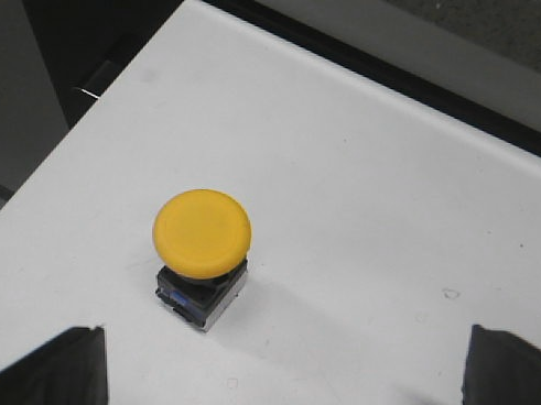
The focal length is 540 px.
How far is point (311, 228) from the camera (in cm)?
30.1
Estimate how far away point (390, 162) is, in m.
0.328
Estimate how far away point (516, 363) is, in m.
0.091
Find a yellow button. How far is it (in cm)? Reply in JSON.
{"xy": [203, 226], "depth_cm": 21.0}
